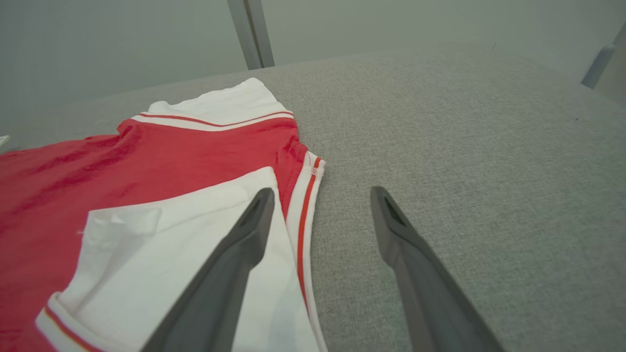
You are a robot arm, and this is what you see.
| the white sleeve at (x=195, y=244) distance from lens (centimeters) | 14.5 |
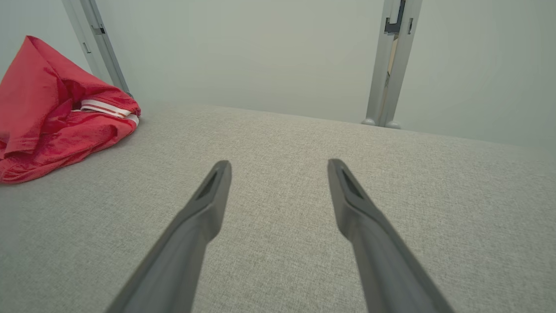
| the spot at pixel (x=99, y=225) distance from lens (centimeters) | 26.2 |
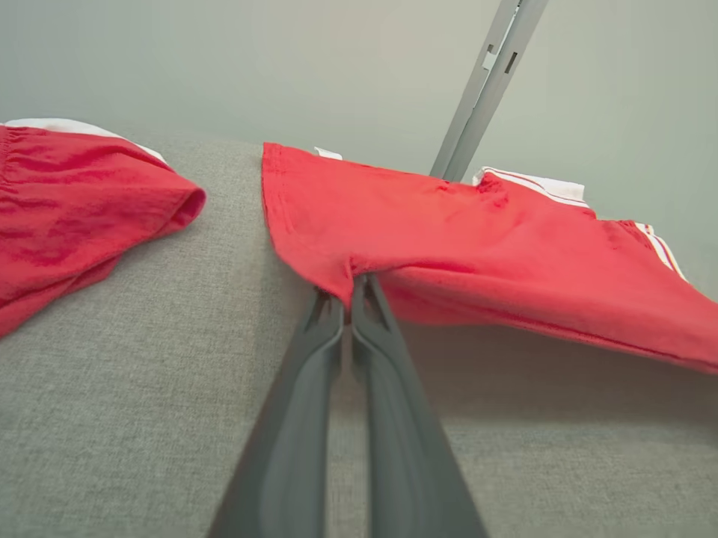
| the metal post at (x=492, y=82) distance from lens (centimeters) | 66.3 |
